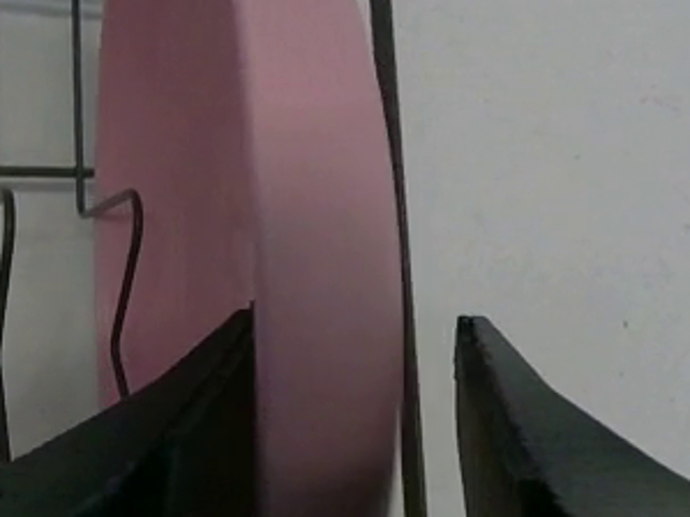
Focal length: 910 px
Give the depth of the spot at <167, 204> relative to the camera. 10.2 inches
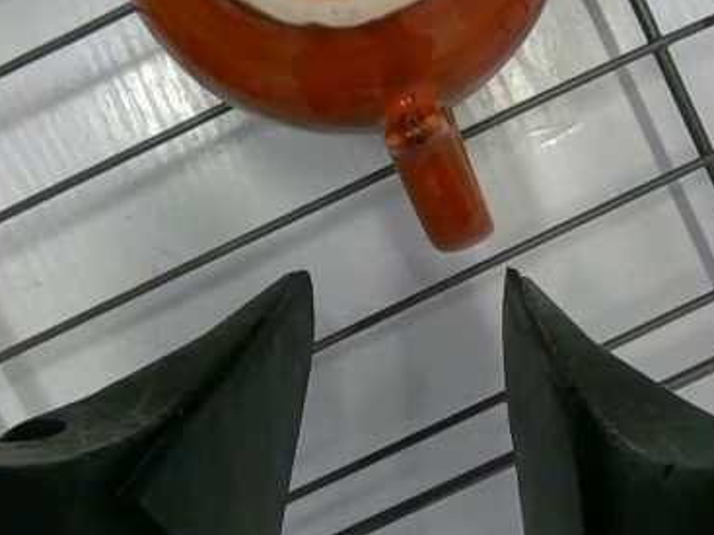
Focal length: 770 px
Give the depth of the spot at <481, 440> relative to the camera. 8.3 inches
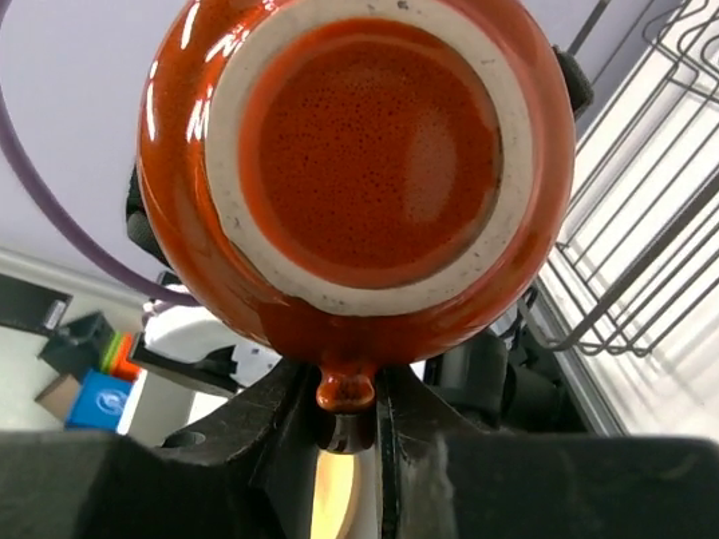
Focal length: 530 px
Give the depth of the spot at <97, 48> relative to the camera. 22.3 inches
